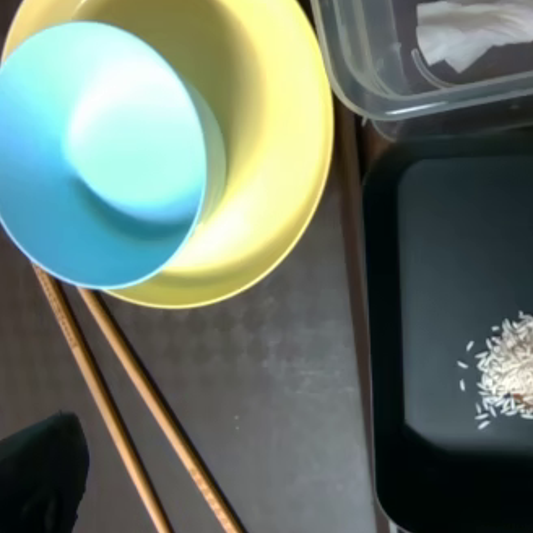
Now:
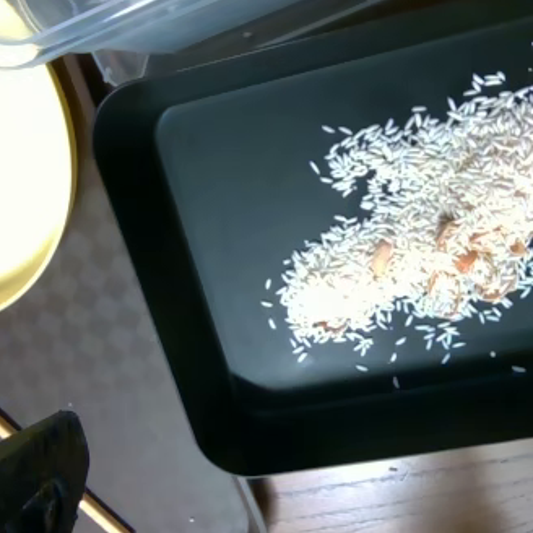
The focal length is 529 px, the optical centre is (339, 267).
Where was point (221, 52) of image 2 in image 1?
[487, 120]
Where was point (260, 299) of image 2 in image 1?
[457, 359]
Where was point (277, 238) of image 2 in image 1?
[491, 303]
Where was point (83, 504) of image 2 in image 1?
[222, 517]
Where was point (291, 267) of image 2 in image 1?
[498, 334]
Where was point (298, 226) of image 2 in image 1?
[515, 297]
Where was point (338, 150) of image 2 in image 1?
out of view
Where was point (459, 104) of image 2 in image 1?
out of view
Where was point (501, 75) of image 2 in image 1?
out of view
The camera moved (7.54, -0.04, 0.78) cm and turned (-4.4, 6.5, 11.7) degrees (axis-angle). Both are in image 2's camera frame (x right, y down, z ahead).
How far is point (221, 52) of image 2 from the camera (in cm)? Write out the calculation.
In image 1: (487, 120)
Lens distortion: small
Without the rotation = (487, 120) rotated by (4.4, -6.5, -11.7) degrees = (391, 58)
Shift in x = 391 − 221 = 170 px
Pixels from centre = 391 − 339 = 52 px
Depth = (focal length × move right − pixels from centre × move ahead) / shift = (529 × 7.54 − 52 × 0.78) / 170 = (3988.66 − 40.56) / 170 = 3948.1 / 170 = 23.2 cm
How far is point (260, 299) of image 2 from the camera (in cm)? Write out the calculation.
In image 1: (457, 359)
Lens distortion: small
Without the rotation = (457, 359) rotated by (4.4, -6.5, -11.7) degrees = (406, 297)
Shift in x = 406 − 260 = 146 px
Pixels from centre = 406 − 339 = 67 px
Depth = (focal length × move right − pixels from centre × move ahead) / shift = (529 × 7.54 − 67 × 0.78) / 146 = (3988.66 − 52.26) / 146 = 3936.4 / 146 = 27.0 cm
